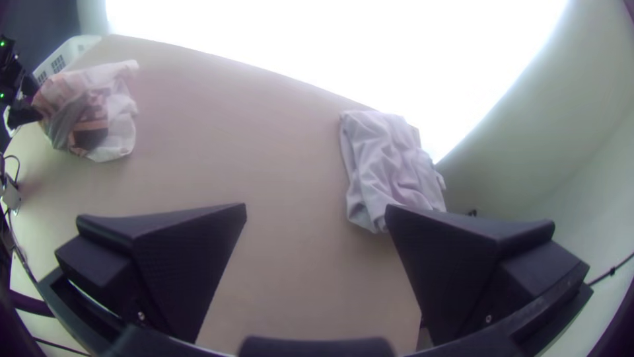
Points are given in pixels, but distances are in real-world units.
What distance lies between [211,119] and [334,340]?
1.516ft

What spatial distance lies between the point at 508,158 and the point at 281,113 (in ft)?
3.373

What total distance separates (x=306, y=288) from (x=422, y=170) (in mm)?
309

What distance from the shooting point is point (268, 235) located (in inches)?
13.12

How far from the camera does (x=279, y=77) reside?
0.573 metres

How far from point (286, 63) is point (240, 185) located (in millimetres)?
577

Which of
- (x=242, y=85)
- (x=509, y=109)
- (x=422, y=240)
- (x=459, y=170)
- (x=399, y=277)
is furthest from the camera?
(x=459, y=170)

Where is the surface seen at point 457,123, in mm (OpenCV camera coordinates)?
(550, -111, 770)

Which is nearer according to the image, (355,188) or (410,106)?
(355,188)

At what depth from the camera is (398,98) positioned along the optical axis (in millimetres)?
780

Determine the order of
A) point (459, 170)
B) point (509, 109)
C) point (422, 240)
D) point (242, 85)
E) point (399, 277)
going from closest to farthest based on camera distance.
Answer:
point (422, 240), point (399, 277), point (242, 85), point (509, 109), point (459, 170)

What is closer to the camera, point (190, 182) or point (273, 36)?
point (190, 182)

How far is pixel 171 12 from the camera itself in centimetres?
68.0

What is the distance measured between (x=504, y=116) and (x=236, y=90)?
0.941 meters

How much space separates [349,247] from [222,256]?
31.4cm

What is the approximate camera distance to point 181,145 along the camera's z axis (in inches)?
14.91

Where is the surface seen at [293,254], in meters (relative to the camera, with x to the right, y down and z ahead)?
(-0.037, 0.159, 0.326)

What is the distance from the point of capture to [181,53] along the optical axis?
53.8cm

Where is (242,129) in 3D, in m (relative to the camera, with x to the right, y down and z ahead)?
(-0.151, -0.045, 0.441)

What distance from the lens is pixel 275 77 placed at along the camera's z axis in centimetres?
56.8

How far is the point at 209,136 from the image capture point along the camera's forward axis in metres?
0.408

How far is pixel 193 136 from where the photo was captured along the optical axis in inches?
15.63
